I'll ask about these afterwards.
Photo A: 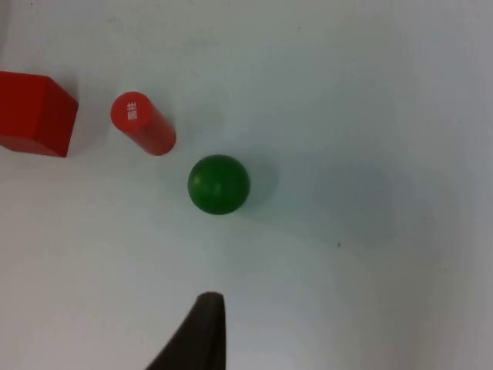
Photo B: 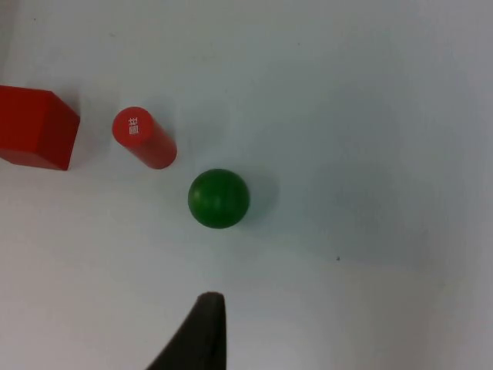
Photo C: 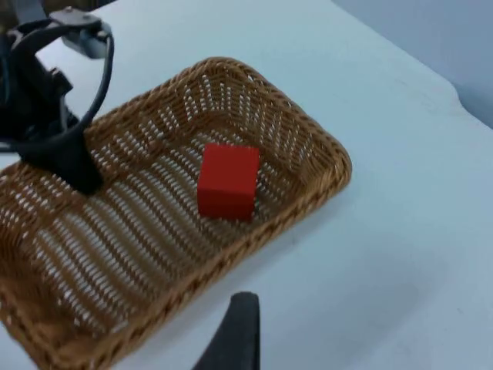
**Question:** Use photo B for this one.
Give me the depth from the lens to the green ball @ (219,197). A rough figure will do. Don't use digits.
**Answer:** thirty-two centimetres

